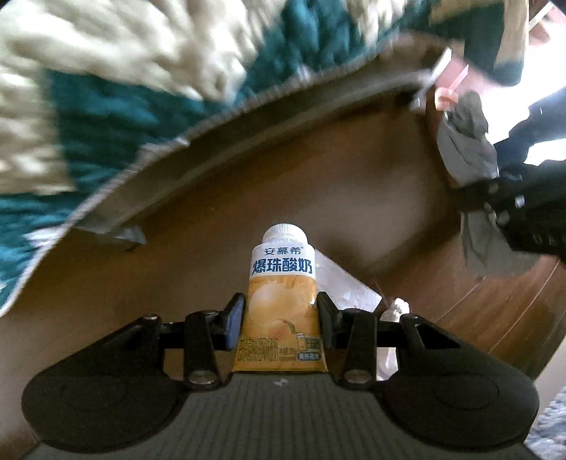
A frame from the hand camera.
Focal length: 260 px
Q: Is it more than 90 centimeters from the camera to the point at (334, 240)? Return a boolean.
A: False
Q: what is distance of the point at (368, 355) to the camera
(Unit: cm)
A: ~6.7 centimeters
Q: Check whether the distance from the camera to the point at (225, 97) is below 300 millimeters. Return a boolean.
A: True
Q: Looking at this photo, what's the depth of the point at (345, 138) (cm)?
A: ~39.3 centimeters
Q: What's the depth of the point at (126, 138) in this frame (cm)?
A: ~15.1 centimeters
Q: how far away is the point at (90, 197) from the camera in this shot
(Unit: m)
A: ~0.192 meters
